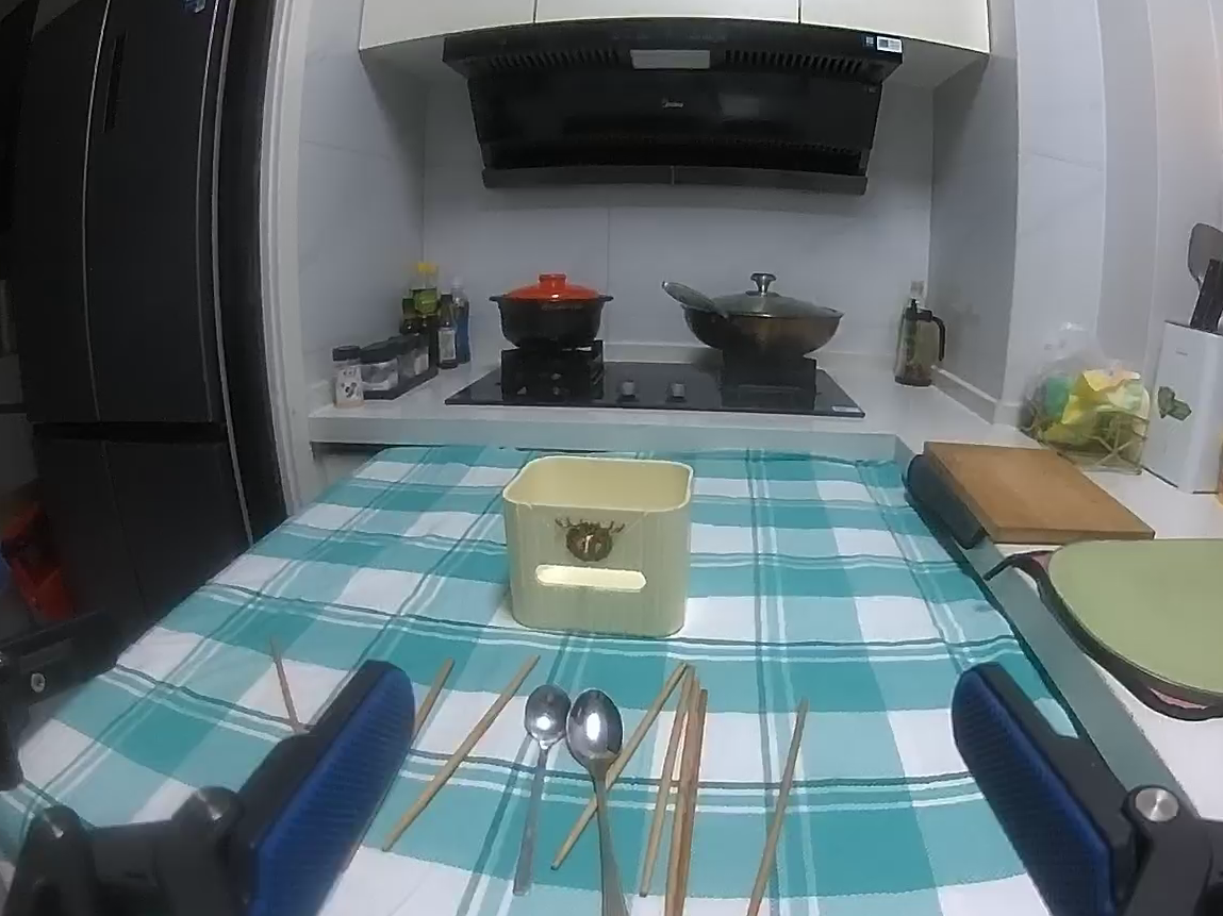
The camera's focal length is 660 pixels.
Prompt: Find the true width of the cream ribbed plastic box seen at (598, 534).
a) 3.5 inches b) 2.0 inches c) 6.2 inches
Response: c) 6.2 inches

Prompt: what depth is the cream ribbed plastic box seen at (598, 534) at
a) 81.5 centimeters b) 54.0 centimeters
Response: b) 54.0 centimeters

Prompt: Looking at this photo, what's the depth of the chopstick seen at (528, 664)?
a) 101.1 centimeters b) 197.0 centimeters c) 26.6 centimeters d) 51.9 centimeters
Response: d) 51.9 centimeters

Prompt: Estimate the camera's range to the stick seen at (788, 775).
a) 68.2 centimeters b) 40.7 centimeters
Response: b) 40.7 centimeters

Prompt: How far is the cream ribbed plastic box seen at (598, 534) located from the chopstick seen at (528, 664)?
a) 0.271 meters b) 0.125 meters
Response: b) 0.125 meters

